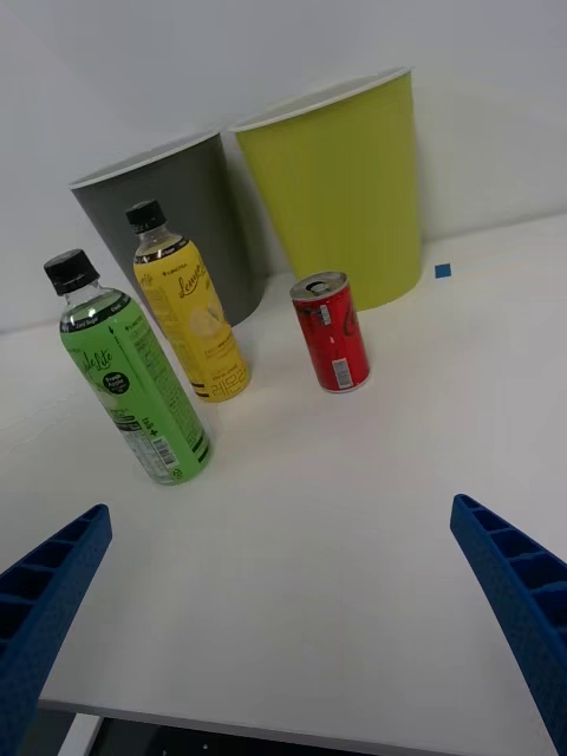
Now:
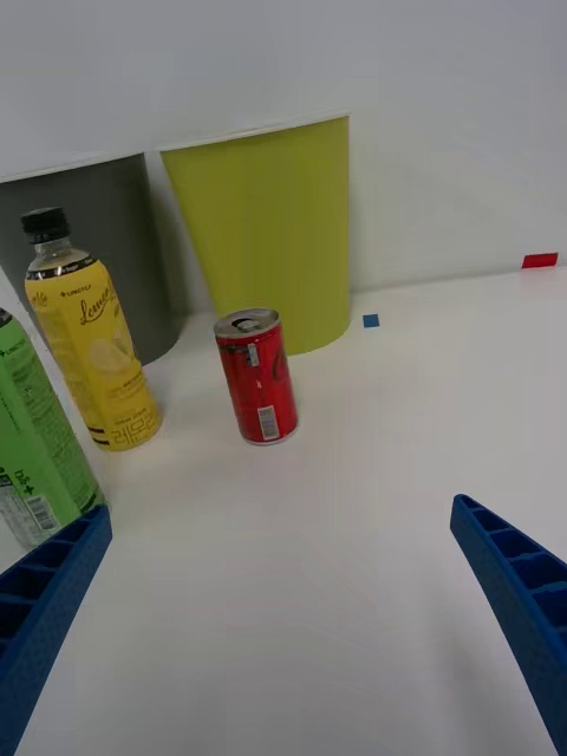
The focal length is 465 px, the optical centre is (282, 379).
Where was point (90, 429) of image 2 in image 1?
[193, 384]
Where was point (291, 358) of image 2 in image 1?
[362, 313]
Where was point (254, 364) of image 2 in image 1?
[327, 322]
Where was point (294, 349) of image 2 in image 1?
[367, 304]
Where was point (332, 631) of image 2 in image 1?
[395, 540]
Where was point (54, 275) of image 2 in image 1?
[156, 258]
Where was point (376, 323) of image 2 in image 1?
[447, 272]
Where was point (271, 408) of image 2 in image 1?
[344, 360]
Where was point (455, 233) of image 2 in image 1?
[533, 171]
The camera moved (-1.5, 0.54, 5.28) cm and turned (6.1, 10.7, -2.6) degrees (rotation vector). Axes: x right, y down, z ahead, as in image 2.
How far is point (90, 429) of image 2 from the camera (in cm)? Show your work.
Same point in image 1: (193, 384)
Lens distortion: small
Without the rotation = (193, 384) rotated by (-6.1, -10.7, 2.6) degrees = (96, 429)
Disparity in x = 96 - 90 = 6 px, too small to triangulate
Depth by eye ≈ 41.3 cm
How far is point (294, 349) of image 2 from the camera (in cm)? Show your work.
Same point in image 1: (367, 304)
Lens distortion: small
Without the rotation = (367, 304) rotated by (-6.1, -10.7, 2.6) degrees = (281, 357)
Disparity in x = 281 - 294 = -13 px
Pixels from centre = 281 - 282 = -1 px
Depth = (focal length * move right - pixels from centre * move ahead) / disparity = (465 * (-1.5) - (-1) * 5.28) / (-13) = (-697.5 - (-5.28)) / (-13) = -692.22 / (-13) = 53.2 cm
